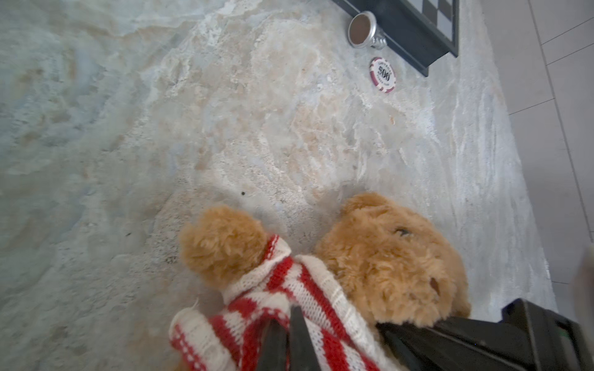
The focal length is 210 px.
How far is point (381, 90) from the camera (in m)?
0.246
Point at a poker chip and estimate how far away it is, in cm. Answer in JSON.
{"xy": [381, 75], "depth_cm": 24.5}
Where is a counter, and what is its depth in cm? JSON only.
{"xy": [225, 112], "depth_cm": 16.3}
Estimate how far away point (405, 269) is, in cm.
12.3
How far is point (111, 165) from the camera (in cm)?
12.9
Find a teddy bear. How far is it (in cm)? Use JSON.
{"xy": [385, 263], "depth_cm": 12.7}
